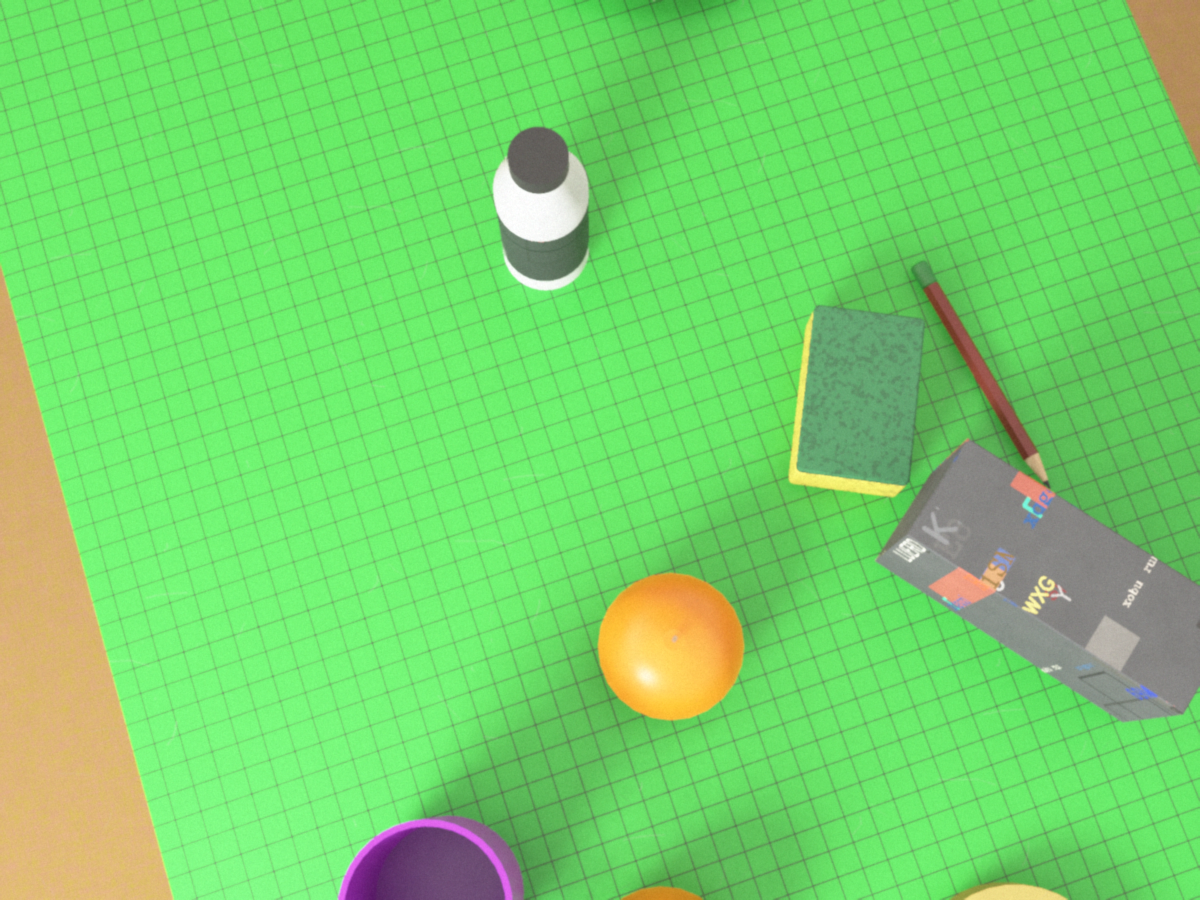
Q: How far away from the viewer does the pencil at x=979, y=368 sit? A rough figure will do.
A: 877 mm
Q: Compute the norm of the vector from the sponge at x=857, y=401 to the pencil at x=979, y=368. A rough figure will do.
A: 83 mm
Q: Estimate the distance from the camera to the bottle at x=542, y=209. A rough figure will do.
A: 790 mm
Q: Now find how far point x=481, y=871 is from the bottle at x=542, y=209. A rough figure will do.
A: 342 mm
Q: Give me the direct distance from the box at x=1052, y=585 to point x=1048, y=547. A rough figure will do.
A: 19 mm
